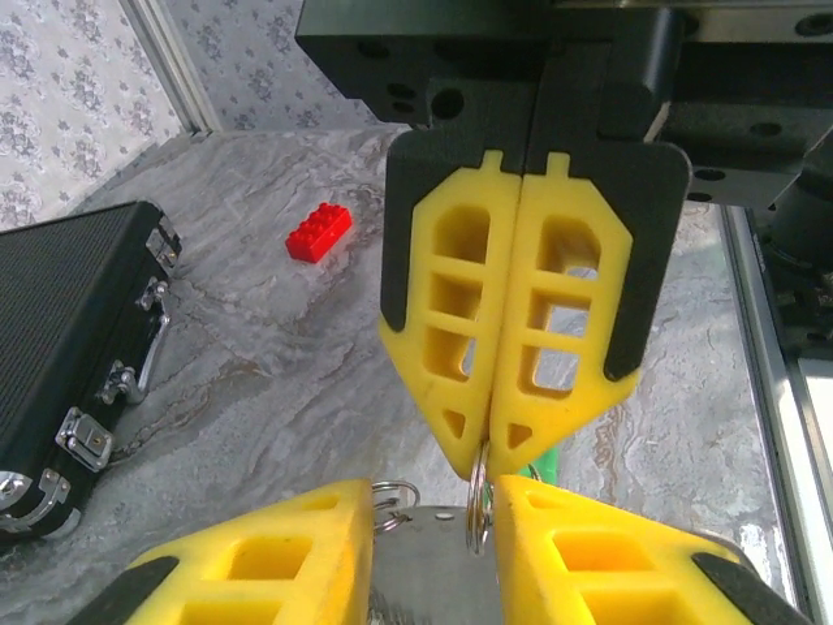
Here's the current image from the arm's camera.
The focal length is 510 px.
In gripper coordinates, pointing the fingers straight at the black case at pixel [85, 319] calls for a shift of 24.3 centimeters to the left and 8.7 centimeters down.
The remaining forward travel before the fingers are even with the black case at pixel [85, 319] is 24.9 centimeters.
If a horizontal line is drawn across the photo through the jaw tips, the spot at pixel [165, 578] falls below it.
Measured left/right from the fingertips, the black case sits 24.3 centimeters to the left.
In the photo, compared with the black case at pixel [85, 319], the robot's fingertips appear lower.
